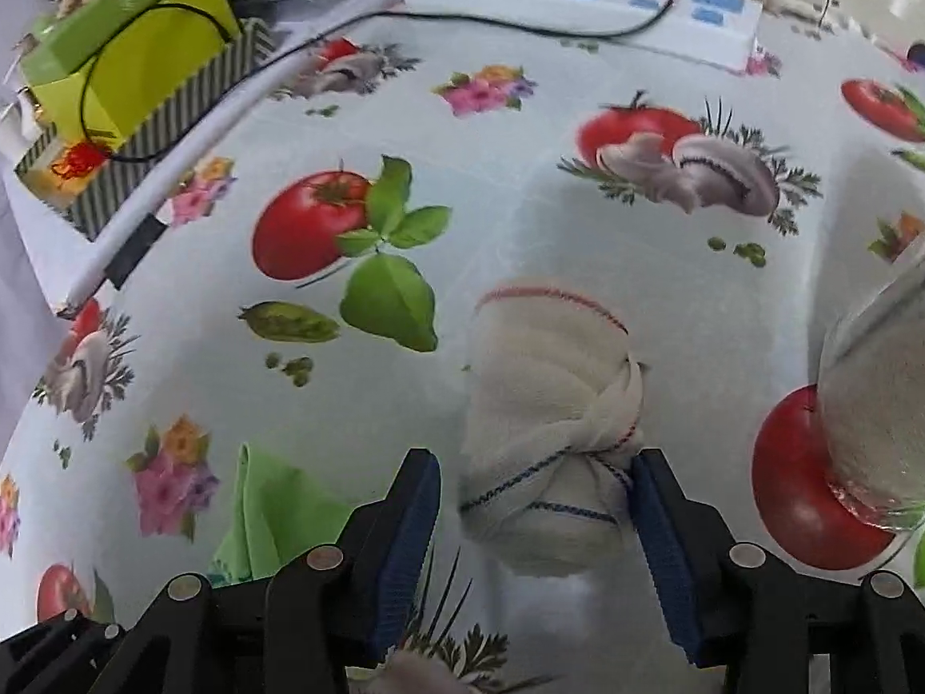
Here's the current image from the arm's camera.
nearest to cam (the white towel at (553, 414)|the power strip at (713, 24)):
the white towel
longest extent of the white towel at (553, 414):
8 cm
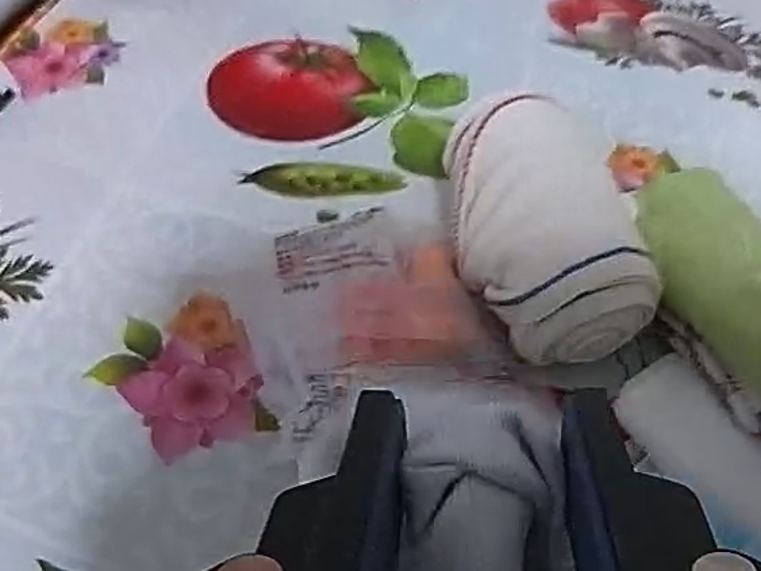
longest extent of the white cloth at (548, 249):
8 cm
